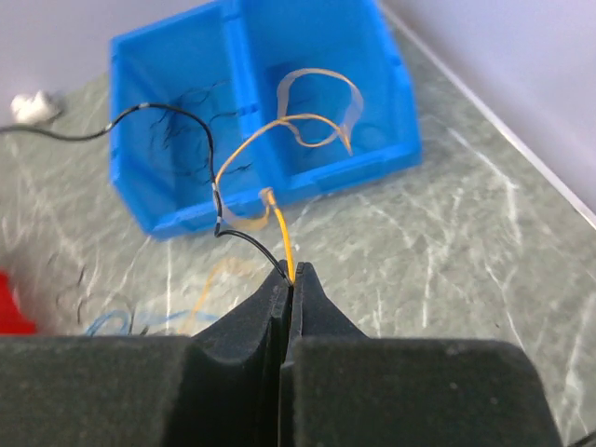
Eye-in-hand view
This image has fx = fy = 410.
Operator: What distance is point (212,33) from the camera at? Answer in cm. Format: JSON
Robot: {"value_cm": 48.9}
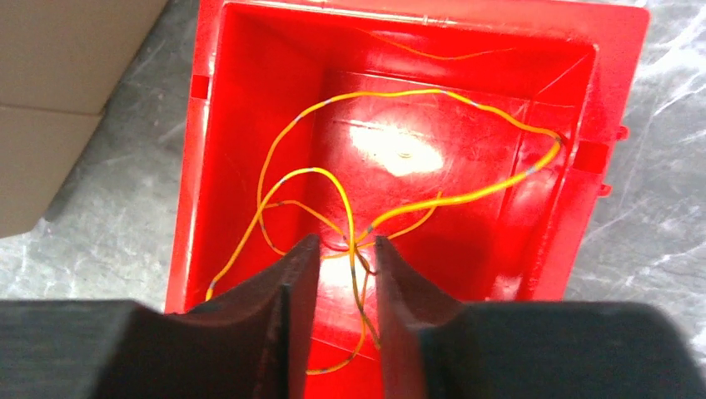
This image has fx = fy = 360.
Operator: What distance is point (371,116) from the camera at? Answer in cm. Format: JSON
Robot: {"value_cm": 17.5}
